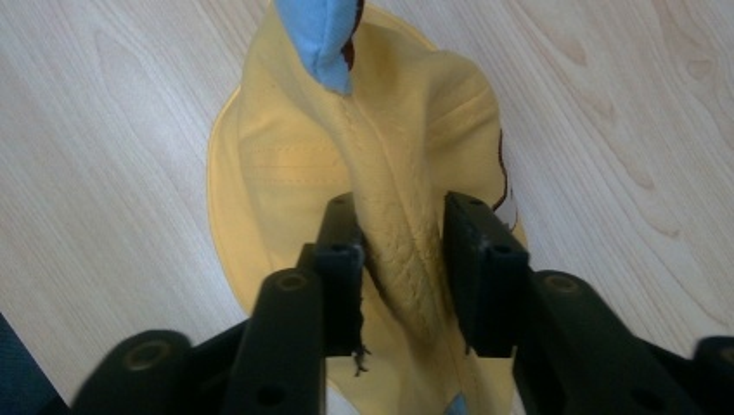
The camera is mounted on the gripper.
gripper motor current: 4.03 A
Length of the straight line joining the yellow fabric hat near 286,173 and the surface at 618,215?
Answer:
About 19.9 cm
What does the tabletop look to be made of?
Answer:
It looks like light wood or a wood-grain laminate.
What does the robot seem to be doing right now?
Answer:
Gripping a soft cloth item, maybe to pick it up.
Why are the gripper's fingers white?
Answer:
They aren't, they're black.
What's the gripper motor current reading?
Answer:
4.03 A
